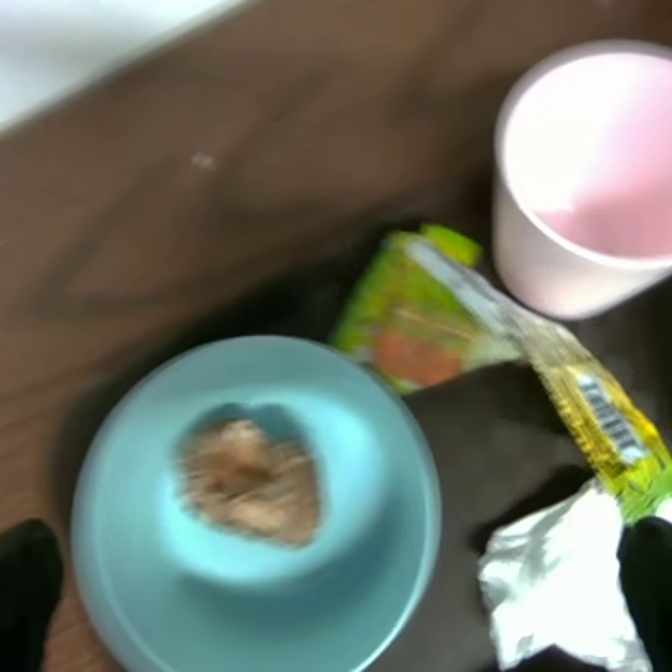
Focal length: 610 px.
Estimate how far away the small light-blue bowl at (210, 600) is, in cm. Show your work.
Physical size ≈ 12.3 cm
Opposite edges: (75, 504), (439, 504)
Size in the image = 439 − 75 = 364 px
Depth = focal length × physical size ÷ size in the image = 610 × 12.3 ÷ 364 = 20.6 cm
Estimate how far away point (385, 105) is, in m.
0.297
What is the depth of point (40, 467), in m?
0.262
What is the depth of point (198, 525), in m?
0.235
